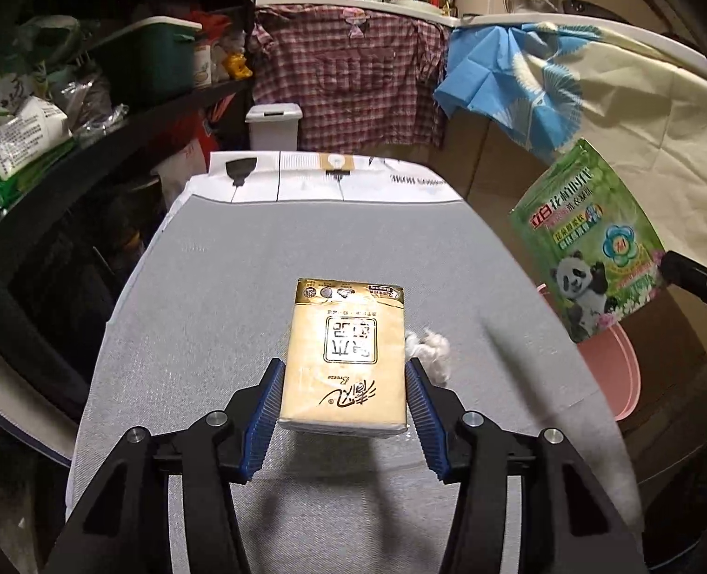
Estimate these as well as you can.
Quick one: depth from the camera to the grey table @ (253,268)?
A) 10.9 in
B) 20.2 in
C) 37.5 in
A)

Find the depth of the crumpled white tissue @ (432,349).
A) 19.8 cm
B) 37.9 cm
A)

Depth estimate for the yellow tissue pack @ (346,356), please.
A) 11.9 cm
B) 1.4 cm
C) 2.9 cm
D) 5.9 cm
A)

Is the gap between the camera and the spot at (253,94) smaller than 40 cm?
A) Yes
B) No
B)

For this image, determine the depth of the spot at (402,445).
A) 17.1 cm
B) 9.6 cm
A)

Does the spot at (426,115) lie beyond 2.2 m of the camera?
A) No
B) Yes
A)

